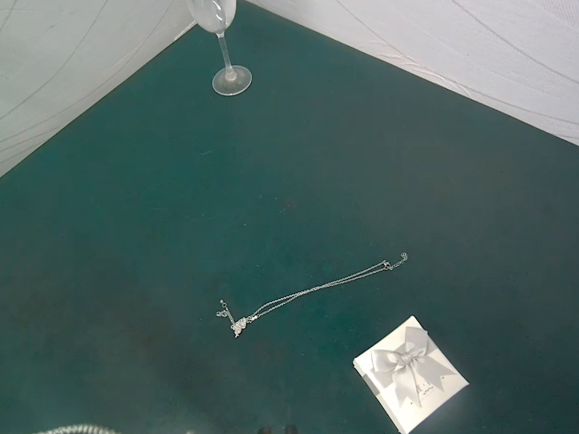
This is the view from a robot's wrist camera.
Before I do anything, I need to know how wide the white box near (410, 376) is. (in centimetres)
7.5 centimetres
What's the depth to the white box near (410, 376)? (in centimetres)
31.2 centimetres
